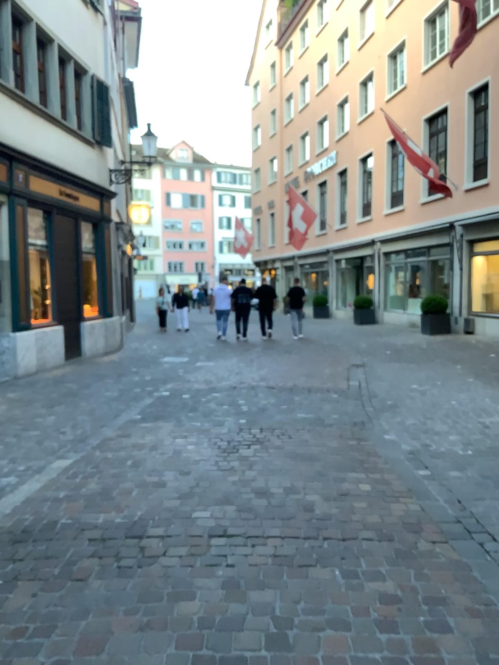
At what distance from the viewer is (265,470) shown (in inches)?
160

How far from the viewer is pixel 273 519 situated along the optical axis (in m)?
3.19

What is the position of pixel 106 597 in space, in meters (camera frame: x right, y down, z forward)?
(-0.61, 1.17, 2.39)

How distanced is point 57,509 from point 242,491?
1149 millimetres

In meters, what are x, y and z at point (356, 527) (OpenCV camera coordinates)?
(0.60, 1.12, 3.11)

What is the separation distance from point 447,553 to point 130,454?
2541 mm

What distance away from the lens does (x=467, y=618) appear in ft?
7.46

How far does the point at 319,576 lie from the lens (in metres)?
2.56

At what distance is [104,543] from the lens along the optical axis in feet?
9.61

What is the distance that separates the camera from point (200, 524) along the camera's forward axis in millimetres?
3117

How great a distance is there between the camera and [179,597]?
2.38m

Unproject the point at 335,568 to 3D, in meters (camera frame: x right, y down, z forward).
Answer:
(0.41, 1.15, 2.63)

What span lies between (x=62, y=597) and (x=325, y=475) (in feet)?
6.73

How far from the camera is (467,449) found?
14.9 feet

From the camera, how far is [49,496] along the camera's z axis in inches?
144
